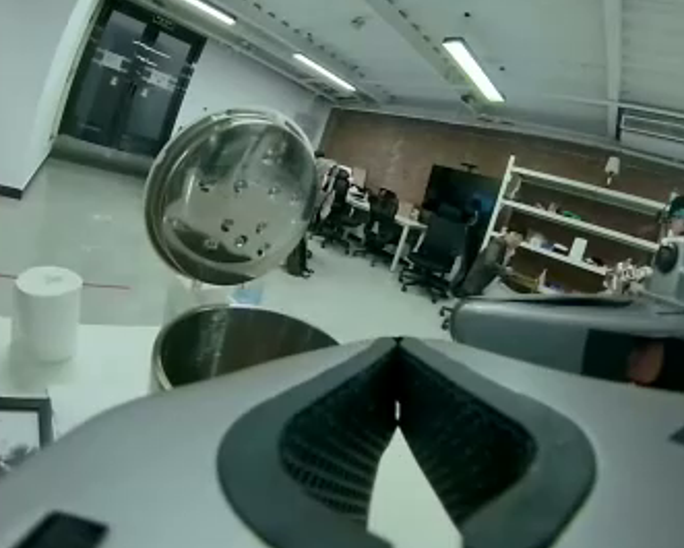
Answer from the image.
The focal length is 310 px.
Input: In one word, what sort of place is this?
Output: Office
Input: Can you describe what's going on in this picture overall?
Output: A gripper is in the foreground, facing a white table with a metal container, a round shiny lid-like piece above it and a white roll. Behind that is a large room with desks, black office chairs, a dark screen and white shelves against a brown wall. A person is bent low near the shelves.
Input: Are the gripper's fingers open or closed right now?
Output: They look closed, with their tips meeting.
Input: From where the camera sits, does the lid seen at (230, 197) lie nearer than point (666, 156)? Return a boolean.
Output: true
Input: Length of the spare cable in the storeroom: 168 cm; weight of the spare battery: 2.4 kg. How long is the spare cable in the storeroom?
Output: 168 cm
